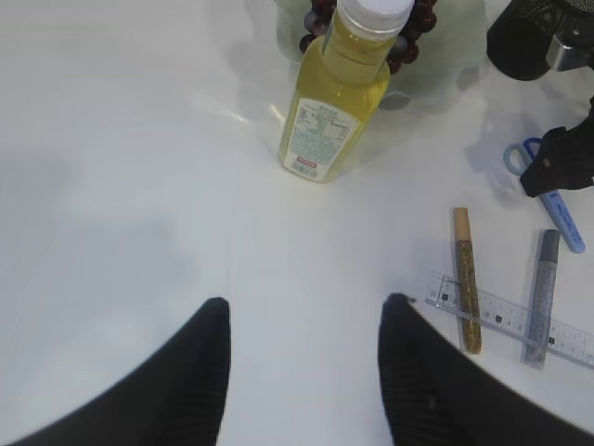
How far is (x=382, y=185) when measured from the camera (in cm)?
43.6

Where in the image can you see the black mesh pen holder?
(528, 37)

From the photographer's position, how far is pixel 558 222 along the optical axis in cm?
44.7

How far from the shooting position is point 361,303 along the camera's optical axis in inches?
15.54

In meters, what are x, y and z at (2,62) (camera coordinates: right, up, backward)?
(-0.268, 0.132, -0.417)

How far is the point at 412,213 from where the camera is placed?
1.412 ft

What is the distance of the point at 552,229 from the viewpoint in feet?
1.473

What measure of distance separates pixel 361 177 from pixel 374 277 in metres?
0.095

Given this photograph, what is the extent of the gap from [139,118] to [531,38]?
0.390 meters

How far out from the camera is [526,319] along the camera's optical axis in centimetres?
40.9

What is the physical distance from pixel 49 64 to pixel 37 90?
0.095ft

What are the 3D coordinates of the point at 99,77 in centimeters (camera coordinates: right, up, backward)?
(-18.4, 12.1, -42.8)

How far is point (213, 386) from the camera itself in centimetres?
9.9

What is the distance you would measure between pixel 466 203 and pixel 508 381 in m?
0.162

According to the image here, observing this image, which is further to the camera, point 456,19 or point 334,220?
point 456,19

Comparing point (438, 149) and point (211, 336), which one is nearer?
point (211, 336)

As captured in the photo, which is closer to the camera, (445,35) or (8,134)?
(8,134)

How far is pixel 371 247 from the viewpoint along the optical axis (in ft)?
1.355
